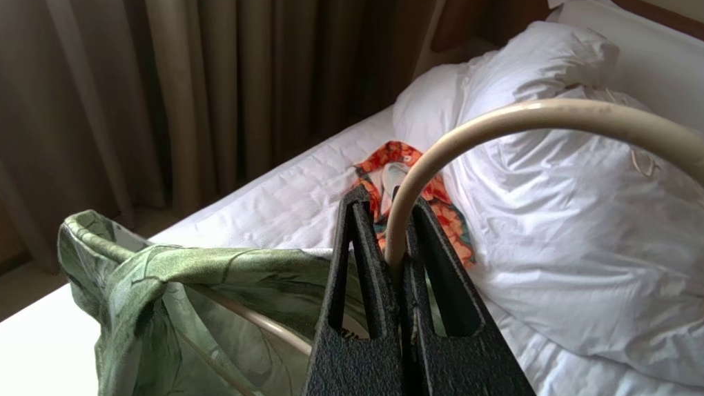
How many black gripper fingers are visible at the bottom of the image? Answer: There are two black gripper fingers visible.
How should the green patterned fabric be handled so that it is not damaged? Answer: It should be gripped gently by a fold and lifted slowly so that it does not snag or tear.
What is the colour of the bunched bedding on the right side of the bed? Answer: The bunched bedding is white.
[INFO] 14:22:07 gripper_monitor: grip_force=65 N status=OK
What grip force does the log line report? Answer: 65 N
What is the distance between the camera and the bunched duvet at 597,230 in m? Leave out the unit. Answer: 0.87
